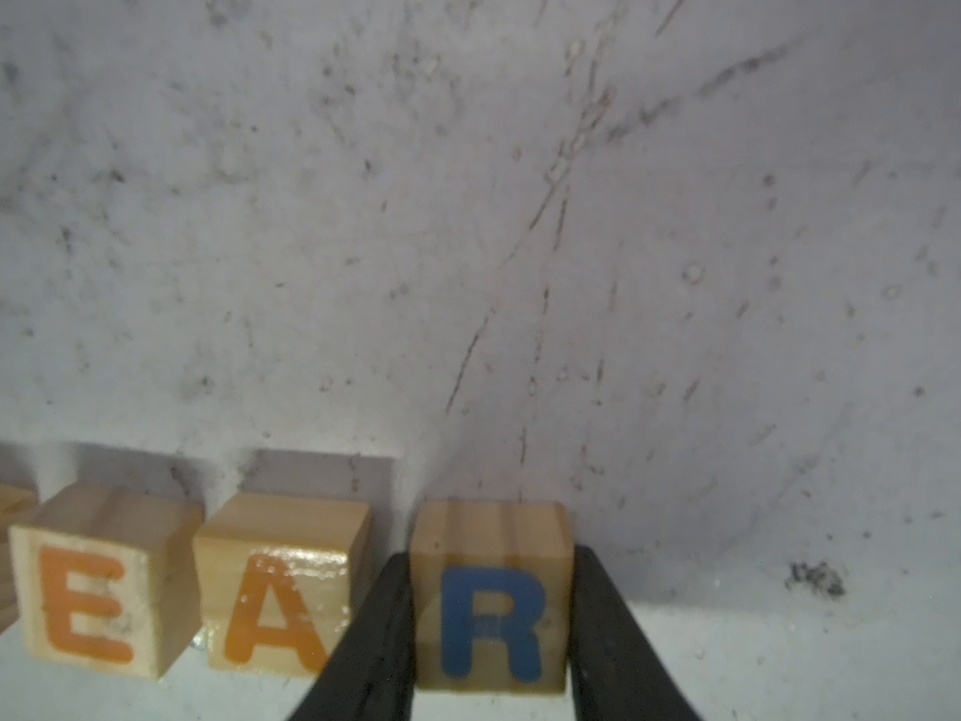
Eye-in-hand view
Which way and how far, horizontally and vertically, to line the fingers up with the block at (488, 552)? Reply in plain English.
Slide 0.0 inches left and 0.6 inches up.
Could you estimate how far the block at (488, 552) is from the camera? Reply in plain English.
Looks like 3.3 inches.
